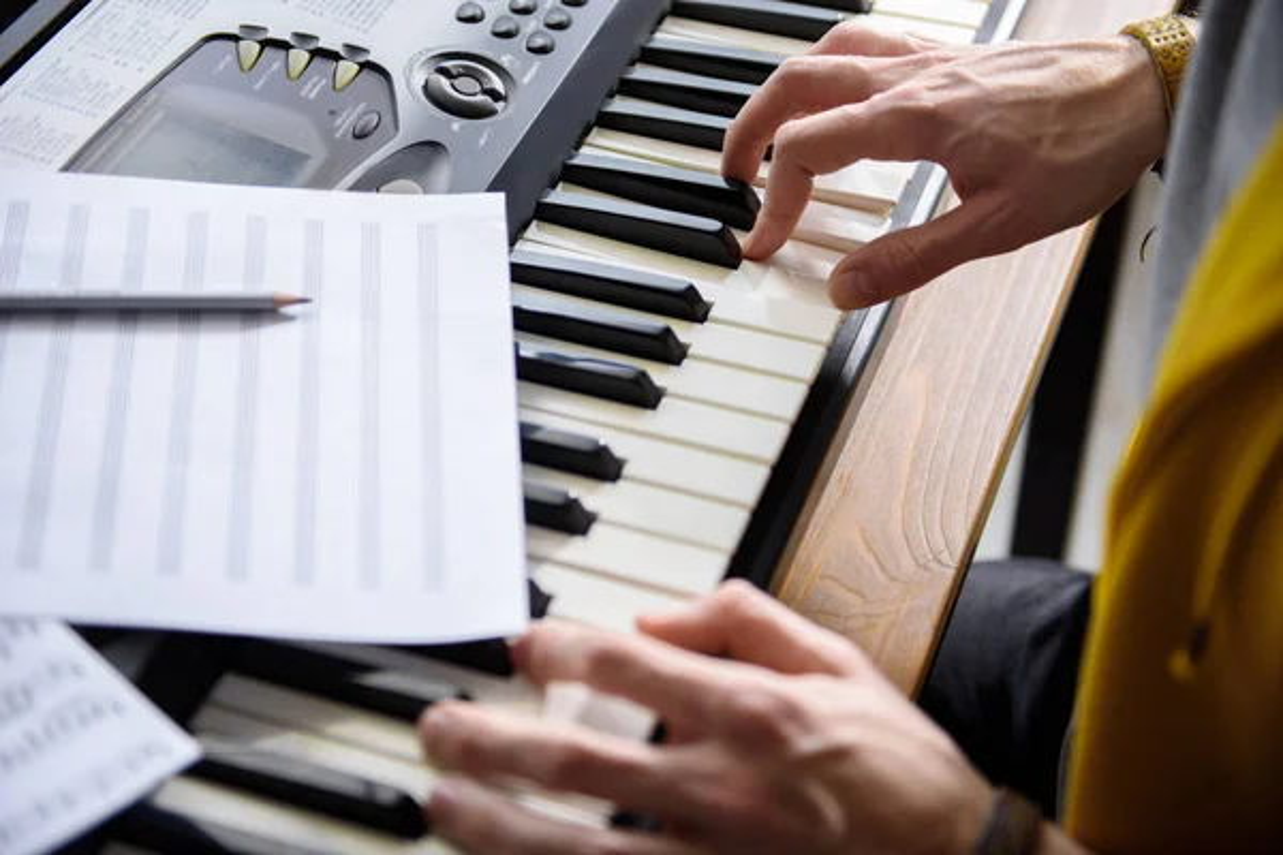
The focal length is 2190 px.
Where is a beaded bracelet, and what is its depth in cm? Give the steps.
Pixel: (1166, 50)
Edges: (1155, 18), (1175, 110)
Apparent size = sqrt((1175 - 1155)^2 + (110 - 18)^2) = 94 px
Real size: about 4.0 cm
Distance from the camera = focal length * real size / apparent size = 2190 * 4.0 / 94 = 93.2 cm
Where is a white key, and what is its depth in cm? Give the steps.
Pixel: (740, 304)
Edges: (518, 244), (835, 330)
Apparent size = sqrt((835 - 518)^2 + (330 - 244)^2) = 328 px
Real size: about 13.1 cm
Distance from the camera = focal length * real size / apparent size = 2190 * 13.1 / 328 = 87.5 cm
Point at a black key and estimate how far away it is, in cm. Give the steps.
Pixel: (315, 789)
Edges: (202, 759), (426, 824)
Apparent size = sqrt((426 - 202)^2 + (824 - 759)^2) = 233 px
Real size: about 7.6 cm
Distance from the camera = focal length * real size / apparent size = 2190 * 7.6 / 233 = 71.4 cm
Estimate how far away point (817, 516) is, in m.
0.861
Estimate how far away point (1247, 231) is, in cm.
70.3
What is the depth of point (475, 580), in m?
0.749
